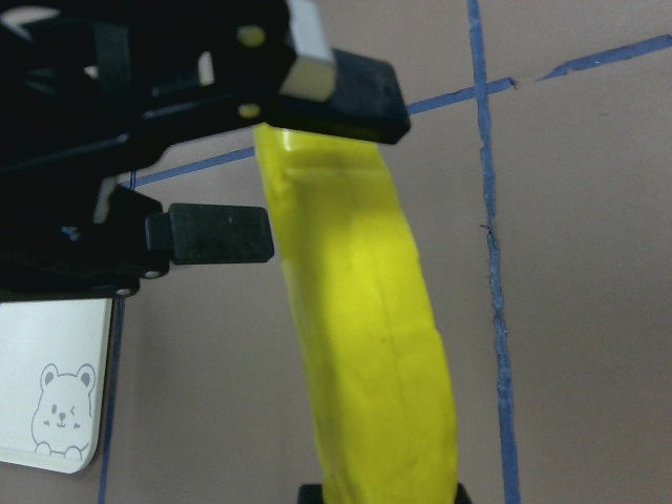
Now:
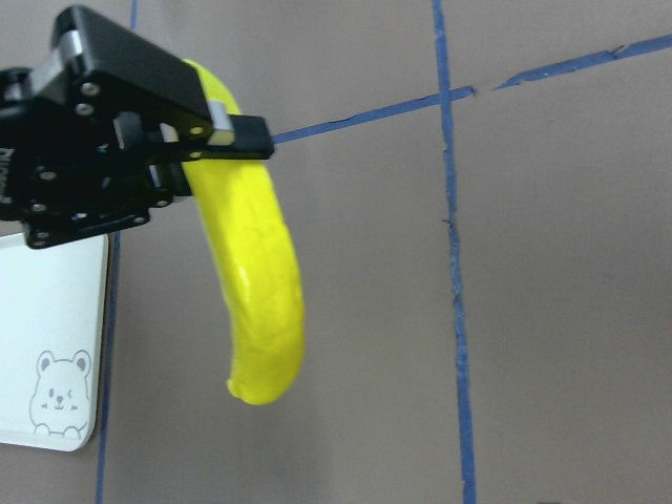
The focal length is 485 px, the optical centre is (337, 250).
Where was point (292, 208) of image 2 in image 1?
hidden
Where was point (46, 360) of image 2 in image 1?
[50, 374]
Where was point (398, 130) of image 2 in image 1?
[429, 128]
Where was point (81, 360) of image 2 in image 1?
[85, 375]
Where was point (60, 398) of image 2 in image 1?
[62, 415]
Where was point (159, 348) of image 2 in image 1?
[166, 364]
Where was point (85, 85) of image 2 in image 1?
moved
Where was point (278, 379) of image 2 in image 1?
moved
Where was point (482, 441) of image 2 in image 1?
[529, 479]
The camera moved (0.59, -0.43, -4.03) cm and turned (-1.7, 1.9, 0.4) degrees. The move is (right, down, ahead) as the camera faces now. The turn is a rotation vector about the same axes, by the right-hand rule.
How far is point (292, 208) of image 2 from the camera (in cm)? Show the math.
Same point in image 1: hidden, so can't triangulate
Depth ≈ 47.2 cm
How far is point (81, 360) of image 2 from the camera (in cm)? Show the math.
Same point in image 1: (85, 375)
Lens distortion: small
Corrected for the turn = (85, 375) rotated by (1.7, -1.9, -0.4) degrees = (67, 364)
Parallax in x = 67 − 81 = -14 px
Pixels from centre = 67 − 337 = -270 px
Depth = (focal length × move right − pixels from centre × move ahead) ÷ parallax = (485 × 0.59 − (-270) × (-4.03)) ÷ (-14) = (286.15 − 1088.1) ÷ (-14) = -801.95 ÷ (-14) = 57.3 cm
